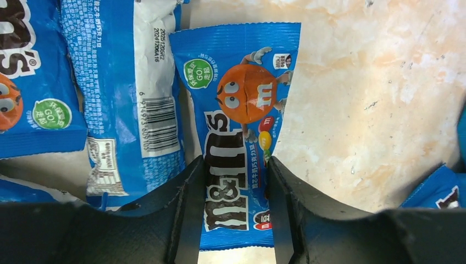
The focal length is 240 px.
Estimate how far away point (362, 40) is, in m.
0.160
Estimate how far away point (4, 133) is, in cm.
11.2
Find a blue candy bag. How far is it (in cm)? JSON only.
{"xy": [235, 60], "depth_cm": 11.6}
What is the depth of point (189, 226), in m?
0.088
